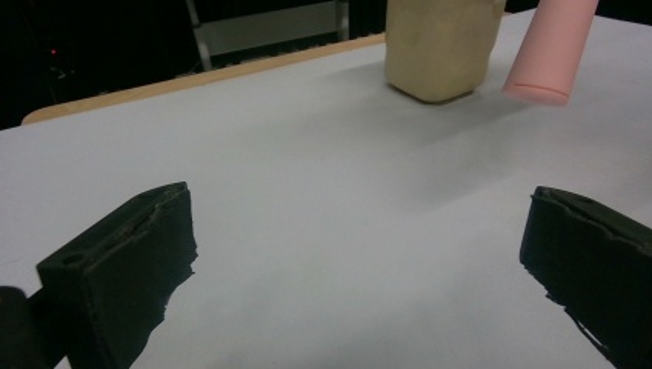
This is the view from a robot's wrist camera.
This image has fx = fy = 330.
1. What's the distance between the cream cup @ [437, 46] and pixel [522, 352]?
Around 23.8 cm, point to point.
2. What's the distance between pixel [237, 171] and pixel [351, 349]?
Around 15.8 cm, point to point.
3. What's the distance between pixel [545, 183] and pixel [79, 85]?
Around 180.8 cm, point to point.
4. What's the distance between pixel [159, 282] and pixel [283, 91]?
Around 31.8 cm, point to point.
